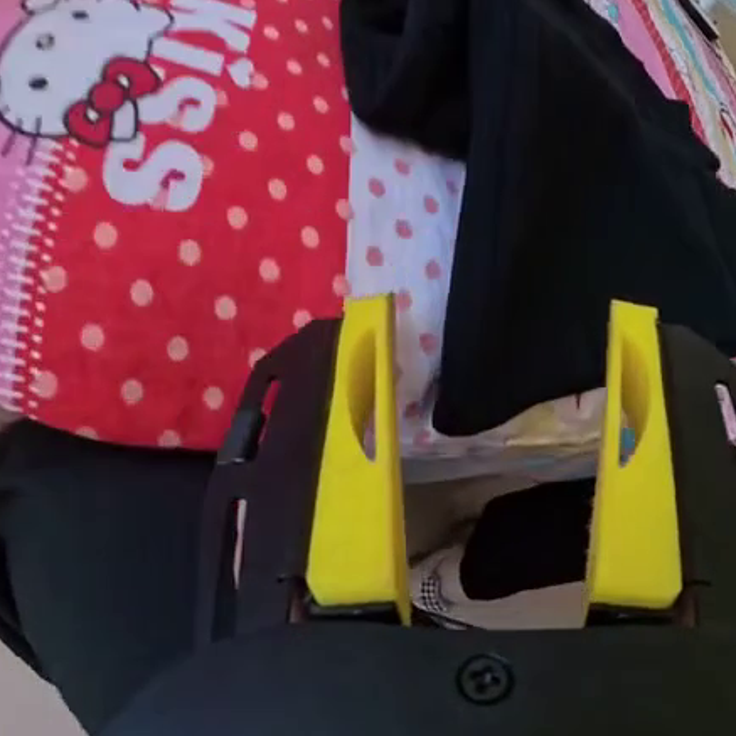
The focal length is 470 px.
How far away does pixel 416,73 sit from the point where this was shot? Reply in plain English. 190 millimeters or so.
Is the gap between the camera and pixel 120,211 smaller than 400 millimeters? Yes
Give a pixel on the cartoon-print bedspread, and its distance along the optical axis in mm. 112,243, 147 millimeters
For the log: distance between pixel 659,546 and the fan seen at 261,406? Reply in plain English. I can't spot any fan.
